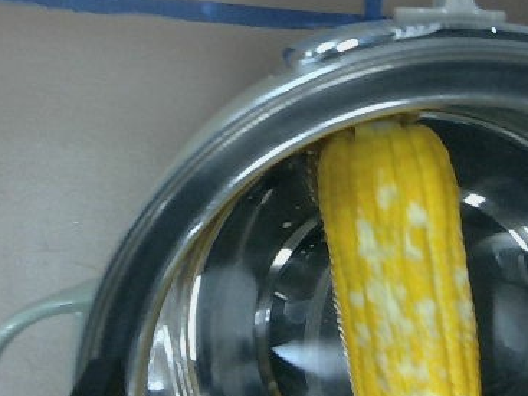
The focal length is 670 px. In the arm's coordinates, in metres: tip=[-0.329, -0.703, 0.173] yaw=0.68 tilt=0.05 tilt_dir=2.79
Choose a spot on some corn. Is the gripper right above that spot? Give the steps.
Corn: pixel (387, 183)
Where the gripper would land: (307, 244)
Error right in the picture ≈ 0.026 m
Error up in the picture ≈ 0.034 m
Picture right, in the arm's axes = (cos(yaw), sin(yaw)) = (cos(0.68), sin(0.68)) = (0.778, 0.629)
Picture up, in the arm's axes = (-sin(yaw), cos(yaw)) = (-0.629, 0.778)
Move = error right × picture right + error up × picture up = 0.026 × (0.778, 0.629) + 0.034 × (-0.629, 0.778) = (-0.001, 0.043) m
Goal = tip + move = (-0.329, -0.703) + (-0.001, 0.043) = (-0.330, -0.660) m
Length of the move = √((-0.001)² + 0.043²) = 0.043 m
Lined up (within 0.02 m)? 0.043 ≥ 0.02, so no
